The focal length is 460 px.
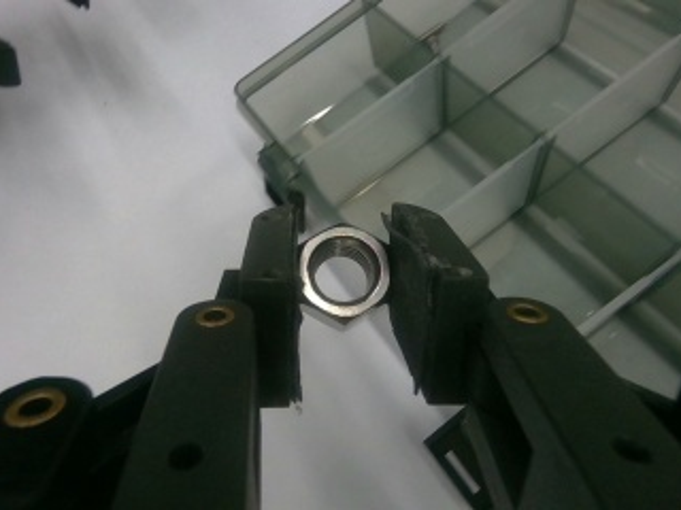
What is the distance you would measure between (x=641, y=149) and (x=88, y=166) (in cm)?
25.7

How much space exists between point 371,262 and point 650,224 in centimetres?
8.1

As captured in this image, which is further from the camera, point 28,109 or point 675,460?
point 28,109

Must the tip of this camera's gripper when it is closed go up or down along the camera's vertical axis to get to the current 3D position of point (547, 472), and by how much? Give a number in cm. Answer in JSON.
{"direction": "down", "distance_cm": 1.9}

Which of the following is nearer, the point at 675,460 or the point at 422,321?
the point at 675,460

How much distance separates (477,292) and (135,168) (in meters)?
0.209

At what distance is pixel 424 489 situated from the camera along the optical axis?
0.148m

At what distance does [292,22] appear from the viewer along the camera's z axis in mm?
248

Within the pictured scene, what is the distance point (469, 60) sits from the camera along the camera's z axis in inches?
6.88

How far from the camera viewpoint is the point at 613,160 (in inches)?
7.02

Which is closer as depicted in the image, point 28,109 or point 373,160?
point 373,160

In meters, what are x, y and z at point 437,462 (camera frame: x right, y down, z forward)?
(0.031, 0.067, 0.151)

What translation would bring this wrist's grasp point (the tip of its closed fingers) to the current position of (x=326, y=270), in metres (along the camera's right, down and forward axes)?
(-0.007, 0.000, 0.074)

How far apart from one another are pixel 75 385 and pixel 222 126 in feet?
0.625

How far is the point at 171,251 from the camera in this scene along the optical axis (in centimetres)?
20.7

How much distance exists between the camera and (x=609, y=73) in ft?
0.631

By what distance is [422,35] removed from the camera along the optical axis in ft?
0.719

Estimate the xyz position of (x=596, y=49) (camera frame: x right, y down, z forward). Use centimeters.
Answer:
(10.5, -8.5, 19.7)

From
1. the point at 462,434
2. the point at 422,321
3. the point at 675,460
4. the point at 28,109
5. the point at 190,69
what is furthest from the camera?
the point at 28,109

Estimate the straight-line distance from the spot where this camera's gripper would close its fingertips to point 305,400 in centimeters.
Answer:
7.4

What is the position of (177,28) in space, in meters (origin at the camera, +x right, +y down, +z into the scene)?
(-0.098, -0.136, 0.271)

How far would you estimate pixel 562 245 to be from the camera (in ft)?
0.562

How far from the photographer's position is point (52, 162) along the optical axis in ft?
0.826

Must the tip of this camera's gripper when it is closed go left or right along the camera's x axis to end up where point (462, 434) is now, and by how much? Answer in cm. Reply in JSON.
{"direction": "right", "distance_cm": 3.4}

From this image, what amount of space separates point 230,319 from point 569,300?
0.132 m

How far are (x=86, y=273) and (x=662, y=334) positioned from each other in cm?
23.4

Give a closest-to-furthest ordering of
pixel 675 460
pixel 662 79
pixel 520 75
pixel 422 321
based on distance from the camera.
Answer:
1. pixel 675 460
2. pixel 422 321
3. pixel 662 79
4. pixel 520 75
